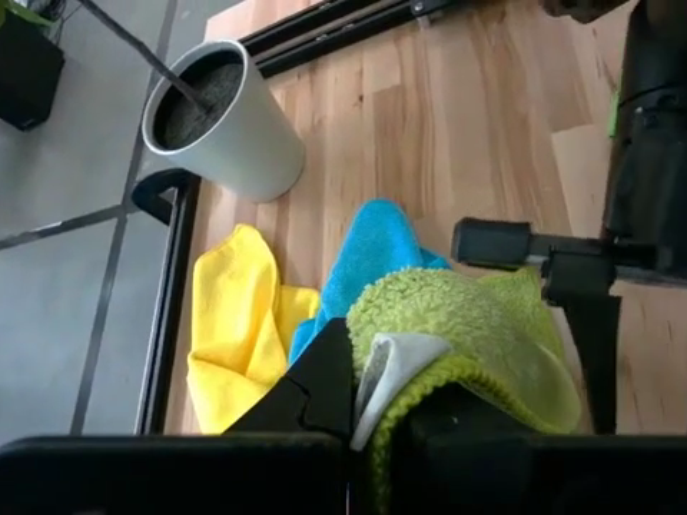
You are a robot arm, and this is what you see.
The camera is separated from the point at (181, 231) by 56.0 cm.
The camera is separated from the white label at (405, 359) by 7.8 cm.
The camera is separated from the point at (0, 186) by 276.4 cm.
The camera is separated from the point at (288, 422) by 6.0 cm.
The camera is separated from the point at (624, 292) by 34.4 cm.
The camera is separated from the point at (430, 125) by 47.2 cm.
